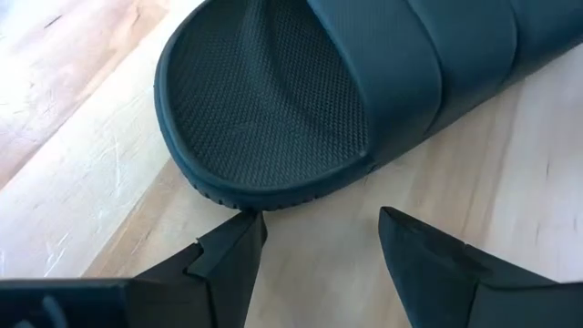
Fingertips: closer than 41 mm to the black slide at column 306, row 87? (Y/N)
N.

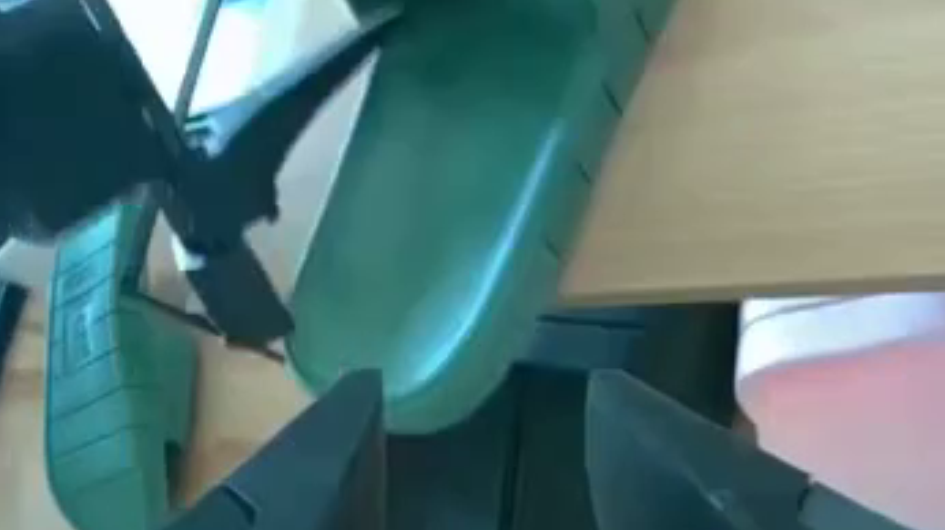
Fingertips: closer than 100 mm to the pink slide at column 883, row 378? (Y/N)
N.

